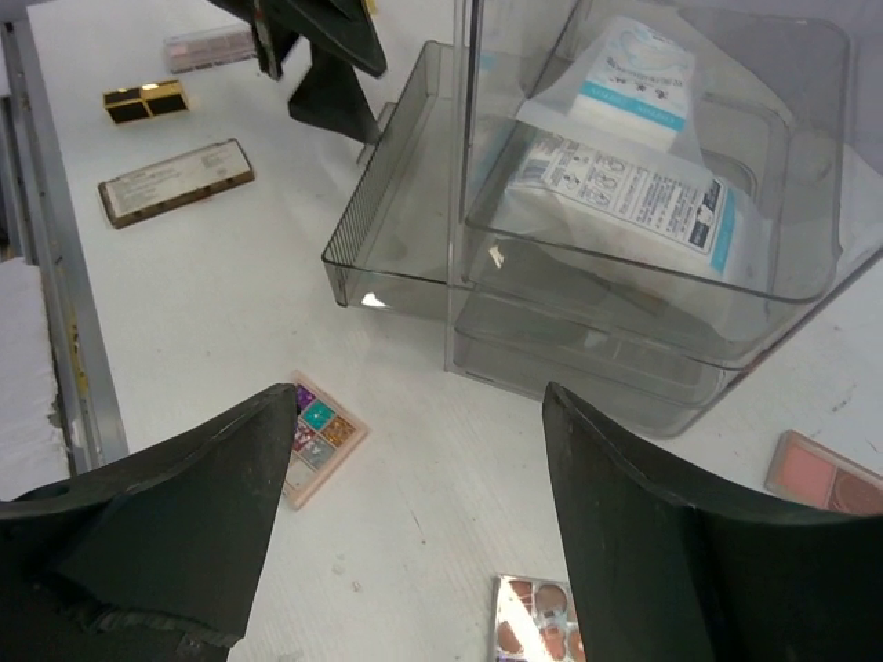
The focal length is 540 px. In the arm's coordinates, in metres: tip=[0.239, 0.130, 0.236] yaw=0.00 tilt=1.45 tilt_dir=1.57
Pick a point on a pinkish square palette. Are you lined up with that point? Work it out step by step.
Pinkish square palette: pixel (538, 619)
Going straight down, the gripper lands at: (418, 554)
Offset right in the image ≈ 0.072 m
Offset up in the image ≈ -0.036 m
Image right, in the arm's axes = (cos(yaw), sin(yaw)) = (cos(0.00), sin(0.00)) = (1.000, 0.000)
Image up, in the arm's axes = (-sin(yaw), cos(yaw)) = (0.000, 1.000)
Move = offset right × image right + offset up × image up = 0.072 × (1.000, 0.000) + (-0.036) × (0.000, 1.000) = (0.072, -0.036) m
Target = tip + move = (0.239, 0.130) + (0.072, -0.036) = (0.311, 0.094) m
Distance to move = √(0.072² + (-0.036)²) = 0.080 m
Lined up (within 0.02 m)? 0.080 ≥ 0.02, so no
